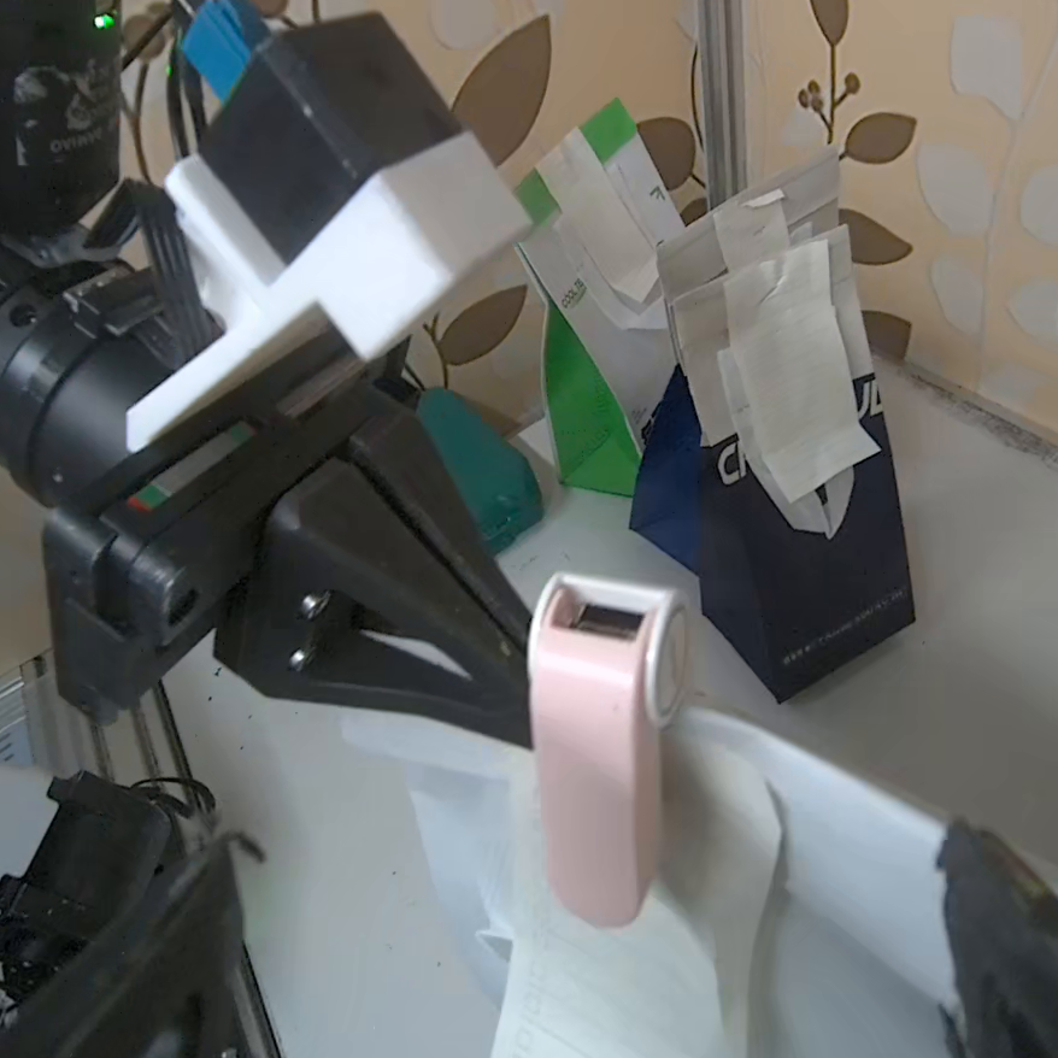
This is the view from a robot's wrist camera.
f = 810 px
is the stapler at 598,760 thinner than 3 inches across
yes

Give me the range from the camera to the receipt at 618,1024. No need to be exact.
8 inches

